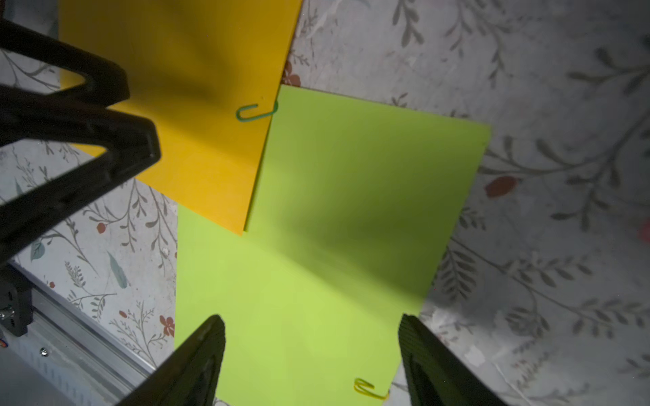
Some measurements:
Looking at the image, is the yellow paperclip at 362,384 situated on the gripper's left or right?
That's right.
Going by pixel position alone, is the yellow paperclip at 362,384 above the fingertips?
No.
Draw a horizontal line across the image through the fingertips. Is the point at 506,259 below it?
No.
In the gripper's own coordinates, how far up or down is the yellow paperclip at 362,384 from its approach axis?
Move 0.062 meters down.
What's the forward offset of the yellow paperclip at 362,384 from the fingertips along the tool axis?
Close to 0.012 meters.
